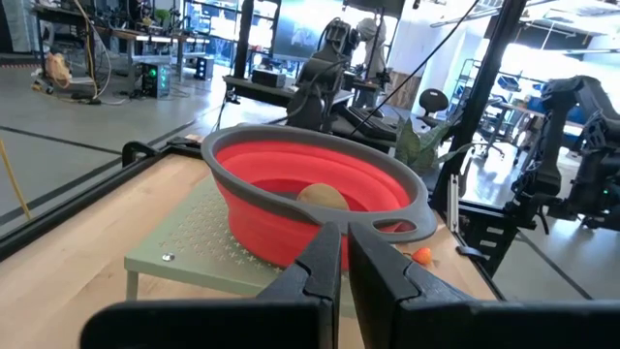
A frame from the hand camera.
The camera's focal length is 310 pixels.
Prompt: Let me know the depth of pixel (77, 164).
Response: Approximately 7.9 feet.

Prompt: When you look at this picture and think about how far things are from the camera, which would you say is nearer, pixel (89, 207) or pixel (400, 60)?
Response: It looks like pixel (89, 207) is nearer.

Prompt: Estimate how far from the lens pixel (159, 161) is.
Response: Estimated at 2.5 feet.

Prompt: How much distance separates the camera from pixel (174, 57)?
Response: The depth is 17.6 feet.

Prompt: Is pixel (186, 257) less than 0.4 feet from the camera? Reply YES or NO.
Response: NO

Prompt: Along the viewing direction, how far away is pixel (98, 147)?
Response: Approximately 9.1 feet.

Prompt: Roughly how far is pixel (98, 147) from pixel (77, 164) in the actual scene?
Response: Around 1.3 feet, point to point.

